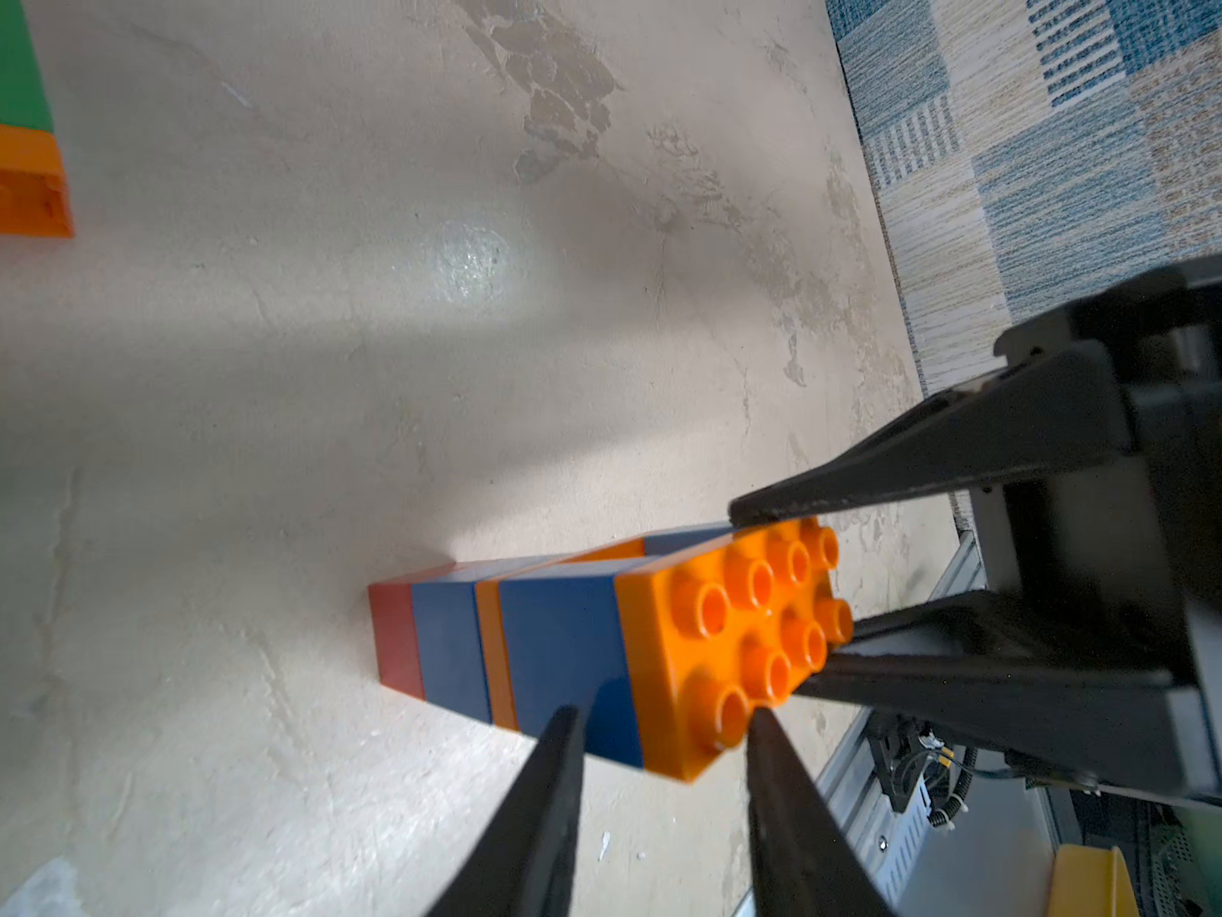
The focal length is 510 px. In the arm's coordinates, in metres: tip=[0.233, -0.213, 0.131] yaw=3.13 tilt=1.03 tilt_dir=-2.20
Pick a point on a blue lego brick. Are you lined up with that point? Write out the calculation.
Blue lego brick: at (562, 619)
Where the gripper would land if lowered vertically: (668, 735)
Offset right in the picture ~ -0.016 m
Offset up in the picture ~ 0.019 m
Picture right, in the arm's axes = (cos(yaw), sin(yaw)) = (cos(3.13), sin(3.13)) = (-1.000, 0.012)
Picture up, in the arm's axes = (-sin(yaw), cos(yaw)) = (-0.012, -1.000)
Move = offset right * picture right + offset up * picture up = -0.016 * (-1.000, 0.012) + 0.019 * (-0.012, -1.000) = (0.016, -0.019) m
Goal = tip + move = (0.233, -0.213) + (0.016, -0.019) = (0.249, -0.232) m
Length of the move = sqrt(0.016**2 + (-0.019)**2) = 0.025 m
Lined up (within 0.02 m)? 0.025 >= 0.02, so no
